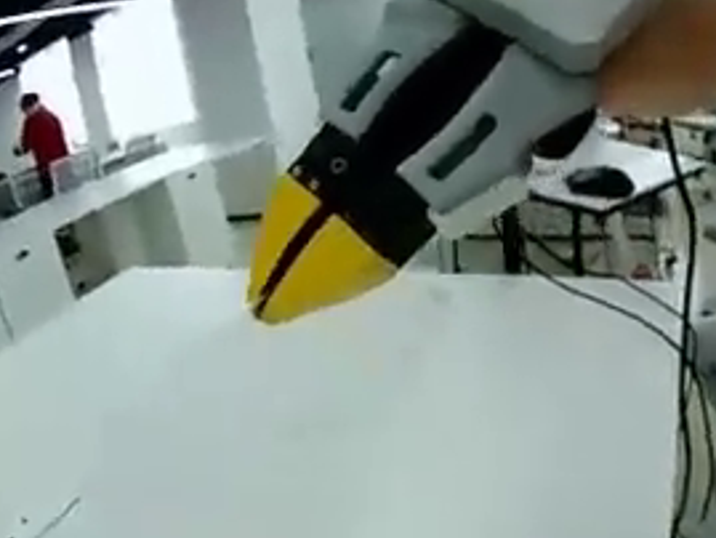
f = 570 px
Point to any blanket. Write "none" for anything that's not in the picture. none
How far does the camera sit from the white table at column 342, row 467? Answer in m. Write "none" for anything that's not in the picture. 0.529
Looking from the camera, how much further away is the surface at column 288, row 472 than the surface at column 602, row 102? Answer in m. 0.355
How far away does the surface at column 347, row 272 sit from the point where this was shot? Answer in m. 0.181
